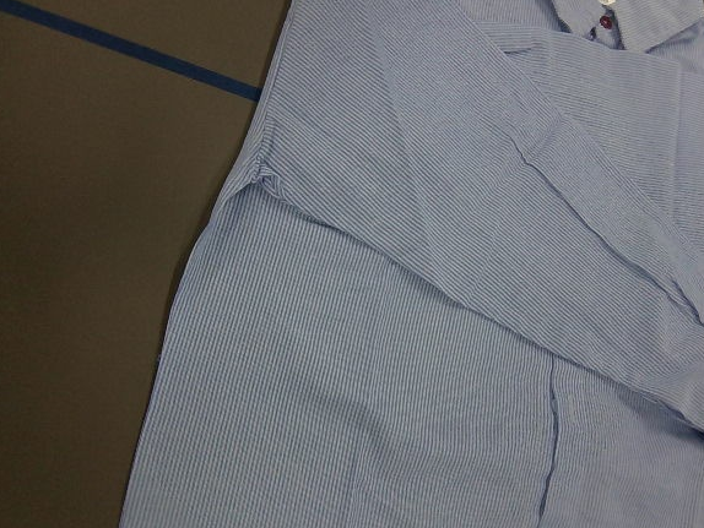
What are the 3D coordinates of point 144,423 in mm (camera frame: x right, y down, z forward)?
(-119, 91, 328)

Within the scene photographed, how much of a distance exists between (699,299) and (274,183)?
0.34 m

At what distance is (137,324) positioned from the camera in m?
0.34

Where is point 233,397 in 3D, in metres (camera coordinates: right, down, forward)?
(-0.071, 0.081, 0.344)

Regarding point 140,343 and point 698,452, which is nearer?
point 140,343

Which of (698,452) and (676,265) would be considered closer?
(698,452)

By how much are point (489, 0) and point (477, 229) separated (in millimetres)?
189

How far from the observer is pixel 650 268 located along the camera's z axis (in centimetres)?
44.0

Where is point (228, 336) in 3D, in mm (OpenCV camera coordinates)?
(-75, 44, 349)

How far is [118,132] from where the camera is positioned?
0.36m

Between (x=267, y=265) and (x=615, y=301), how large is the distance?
0.26m

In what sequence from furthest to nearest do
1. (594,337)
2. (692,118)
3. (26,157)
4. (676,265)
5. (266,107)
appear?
(692,118)
(676,265)
(594,337)
(266,107)
(26,157)

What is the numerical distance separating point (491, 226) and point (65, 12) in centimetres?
31.1

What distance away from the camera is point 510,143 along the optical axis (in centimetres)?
42.9

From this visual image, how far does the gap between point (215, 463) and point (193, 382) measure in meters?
0.05

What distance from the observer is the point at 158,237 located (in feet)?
1.15

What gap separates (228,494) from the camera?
332 millimetres

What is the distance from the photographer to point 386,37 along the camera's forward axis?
41.9 cm

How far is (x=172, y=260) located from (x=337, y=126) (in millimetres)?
141

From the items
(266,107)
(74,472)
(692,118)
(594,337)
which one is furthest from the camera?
(692,118)

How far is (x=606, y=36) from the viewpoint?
47.6 centimetres

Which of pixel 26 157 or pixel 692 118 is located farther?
pixel 692 118

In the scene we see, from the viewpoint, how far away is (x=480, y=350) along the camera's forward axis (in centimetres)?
38.8
